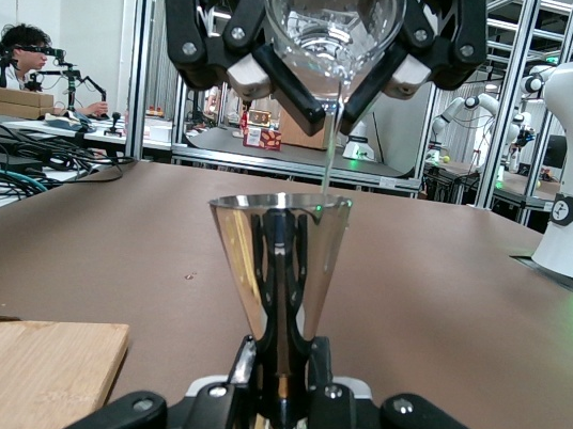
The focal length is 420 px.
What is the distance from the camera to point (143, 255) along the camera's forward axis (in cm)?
56.2

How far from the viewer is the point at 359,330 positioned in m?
0.44

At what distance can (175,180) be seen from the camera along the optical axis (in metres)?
1.09

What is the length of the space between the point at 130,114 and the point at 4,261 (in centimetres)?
88.1

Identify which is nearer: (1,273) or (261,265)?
(261,265)

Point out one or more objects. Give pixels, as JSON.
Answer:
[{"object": "mirror-silver metal cone cup", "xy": [279, 265]}, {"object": "clear glass beaker", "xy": [334, 9]}]

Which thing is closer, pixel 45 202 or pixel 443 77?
pixel 443 77

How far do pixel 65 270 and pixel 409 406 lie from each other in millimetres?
471

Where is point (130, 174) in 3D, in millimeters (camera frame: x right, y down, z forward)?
(-397, -103, 1082)

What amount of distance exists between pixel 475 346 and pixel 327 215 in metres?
0.40

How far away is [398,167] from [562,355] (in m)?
1.87

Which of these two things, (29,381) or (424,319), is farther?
(424,319)

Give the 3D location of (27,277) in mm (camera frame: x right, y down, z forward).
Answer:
(-272, 67, 452)

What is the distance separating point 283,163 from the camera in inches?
75.44

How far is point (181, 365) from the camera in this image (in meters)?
0.34

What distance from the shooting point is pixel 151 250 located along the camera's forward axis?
583mm

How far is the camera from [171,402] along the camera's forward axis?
0.30 m

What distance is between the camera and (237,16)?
212 millimetres
